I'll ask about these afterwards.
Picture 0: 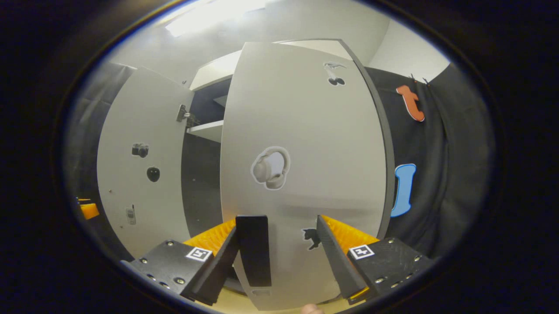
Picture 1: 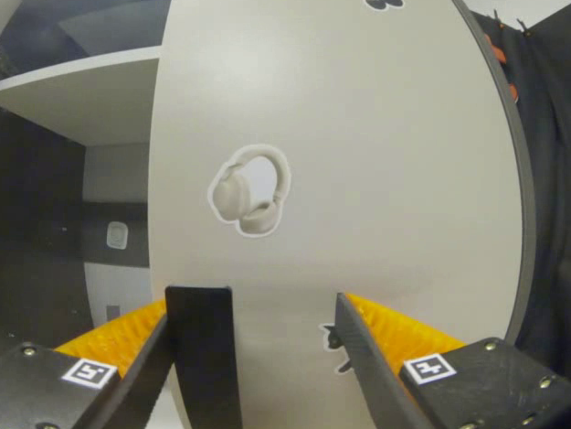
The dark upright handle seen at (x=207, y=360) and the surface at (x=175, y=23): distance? The actual distance between the dark upright handle seen at (x=207, y=360) and the surface at (x=175, y=23) is close to 235 millimetres.
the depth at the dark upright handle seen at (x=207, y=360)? The dark upright handle seen at (x=207, y=360) appears at a camera distance of 128 millimetres.
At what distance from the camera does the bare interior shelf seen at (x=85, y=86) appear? The bare interior shelf seen at (x=85, y=86) appears at a camera distance of 209 millimetres.
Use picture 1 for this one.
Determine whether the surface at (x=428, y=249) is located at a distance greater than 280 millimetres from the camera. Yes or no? no
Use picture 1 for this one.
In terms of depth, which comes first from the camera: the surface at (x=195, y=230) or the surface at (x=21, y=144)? Of the surface at (x=195, y=230) and the surface at (x=21, y=144), the one in front from the camera's view is the surface at (x=195, y=230).
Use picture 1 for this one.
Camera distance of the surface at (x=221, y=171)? In camera coordinates, the surface at (x=221, y=171) has a depth of 152 millimetres.
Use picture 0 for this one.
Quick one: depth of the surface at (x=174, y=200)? The scene depth at the surface at (x=174, y=200) is 274 millimetres.
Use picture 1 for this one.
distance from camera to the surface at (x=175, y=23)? The surface at (x=175, y=23) appears at a camera distance of 149 millimetres.
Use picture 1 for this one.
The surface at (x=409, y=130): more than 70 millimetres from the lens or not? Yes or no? yes
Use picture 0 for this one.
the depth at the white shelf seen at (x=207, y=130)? The distance between the camera and the white shelf seen at (x=207, y=130) comes out to 359 millimetres.
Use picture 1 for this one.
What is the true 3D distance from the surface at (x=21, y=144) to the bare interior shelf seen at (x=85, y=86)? Between the surface at (x=21, y=144) and the bare interior shelf seen at (x=85, y=86), the distance is 148 millimetres.
